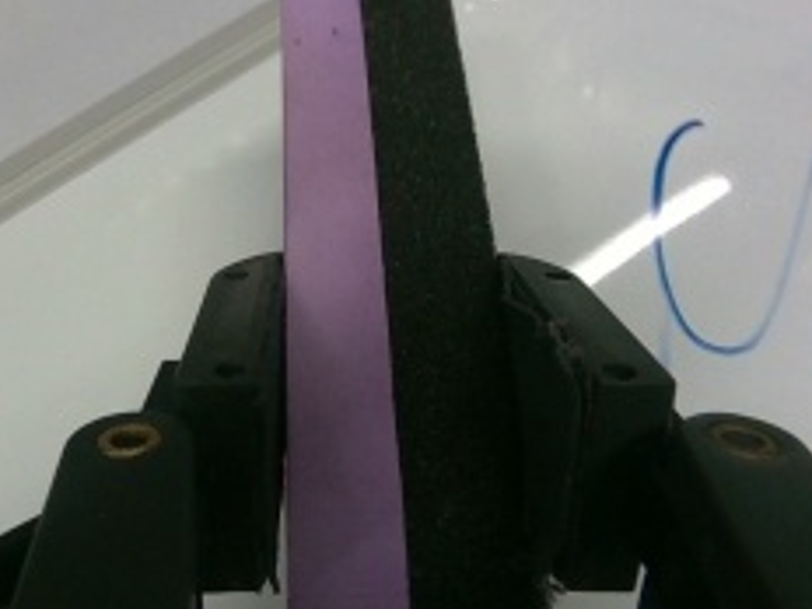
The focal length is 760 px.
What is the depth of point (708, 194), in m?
0.151
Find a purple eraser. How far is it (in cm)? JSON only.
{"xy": [348, 512], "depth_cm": 8.6}
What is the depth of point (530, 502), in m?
0.085
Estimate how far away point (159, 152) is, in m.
0.187
